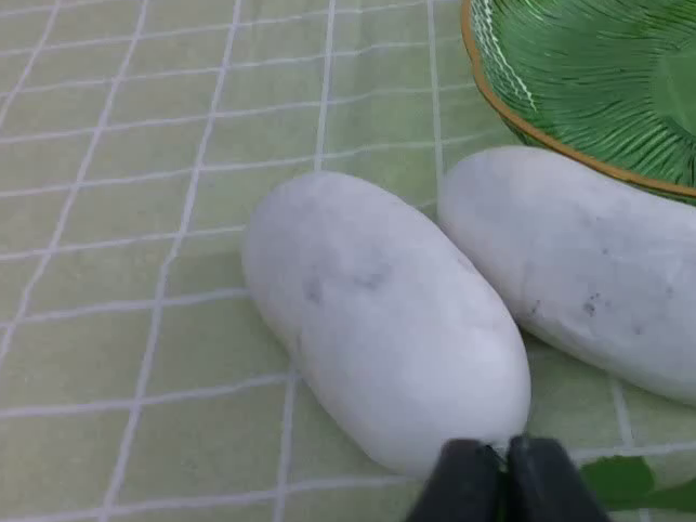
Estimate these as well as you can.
Depth comparison of the radishes at x=384, y=315 and pixel x=414, y=74: the farther is pixel x=414, y=74.
The Euclidean distance from pixel x=535, y=243 to the radishes at x=384, y=315 measures 4.6 cm.
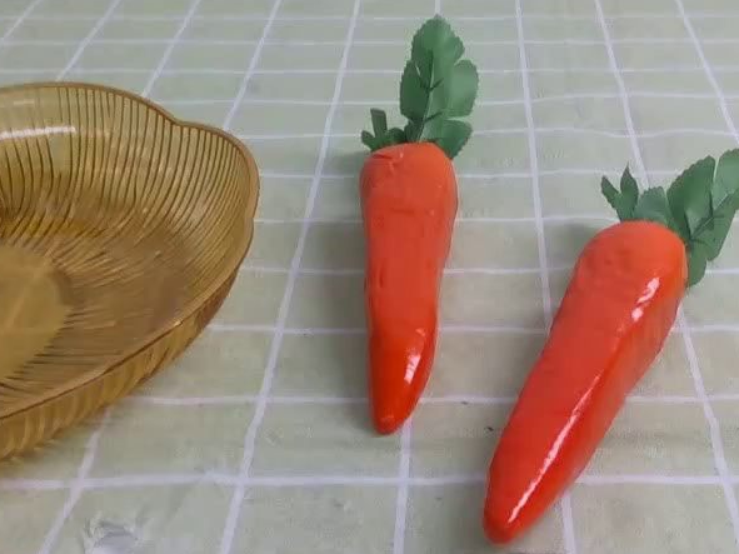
Depth comparison of the carrots at x=405, y=270 and pixel x=288, y=99: the farther is pixel x=288, y=99.
The Euclidean distance from pixel x=567, y=438 to pixel x=412, y=204 measures 13.2 cm.
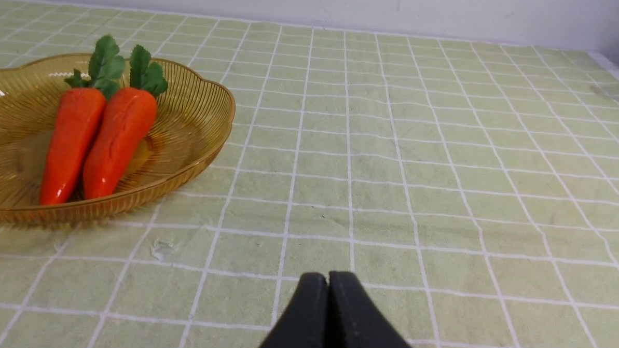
Depth comparison of the amber plate at x=198, y=110 and pixel x=439, y=266: the farther is the amber plate at x=198, y=110.
The Euclidean distance from pixel x=439, y=266 to the amber plate at x=198, y=110 measures 25.7 cm.
